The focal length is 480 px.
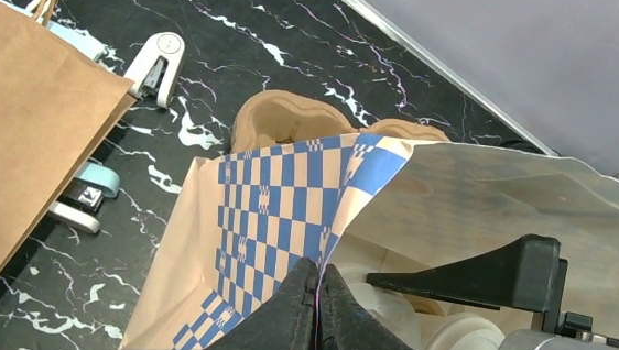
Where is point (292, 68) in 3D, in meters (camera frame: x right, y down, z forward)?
(-0.017, -0.109, 0.502)

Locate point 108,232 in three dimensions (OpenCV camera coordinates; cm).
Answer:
(-16.6, 4.8, 39.5)

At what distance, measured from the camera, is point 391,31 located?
0.562m

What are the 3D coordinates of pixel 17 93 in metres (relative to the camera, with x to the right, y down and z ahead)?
(-0.214, -0.060, 0.359)

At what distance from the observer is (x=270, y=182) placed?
18.3 centimetres

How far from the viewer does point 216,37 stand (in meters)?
0.487

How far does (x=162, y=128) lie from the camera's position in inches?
17.29

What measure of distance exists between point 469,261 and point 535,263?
0.037 metres

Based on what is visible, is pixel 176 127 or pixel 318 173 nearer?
pixel 318 173

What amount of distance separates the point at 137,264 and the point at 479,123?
0.403 meters

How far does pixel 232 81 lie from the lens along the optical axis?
0.476m

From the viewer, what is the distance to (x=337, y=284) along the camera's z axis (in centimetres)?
11.3

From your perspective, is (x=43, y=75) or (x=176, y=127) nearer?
(x=43, y=75)

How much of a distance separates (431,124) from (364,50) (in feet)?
0.367

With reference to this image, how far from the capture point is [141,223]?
0.406 m

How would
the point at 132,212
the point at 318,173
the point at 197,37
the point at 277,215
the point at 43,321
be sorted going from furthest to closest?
the point at 197,37
the point at 132,212
the point at 43,321
the point at 277,215
the point at 318,173

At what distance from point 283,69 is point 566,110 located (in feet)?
1.107

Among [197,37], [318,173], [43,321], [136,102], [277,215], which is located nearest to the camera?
[318,173]

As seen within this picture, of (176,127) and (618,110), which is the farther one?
(618,110)

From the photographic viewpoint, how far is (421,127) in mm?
444

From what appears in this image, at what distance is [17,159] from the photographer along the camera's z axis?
345mm

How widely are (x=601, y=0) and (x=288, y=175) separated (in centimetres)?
42.5

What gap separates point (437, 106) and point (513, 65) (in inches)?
4.01
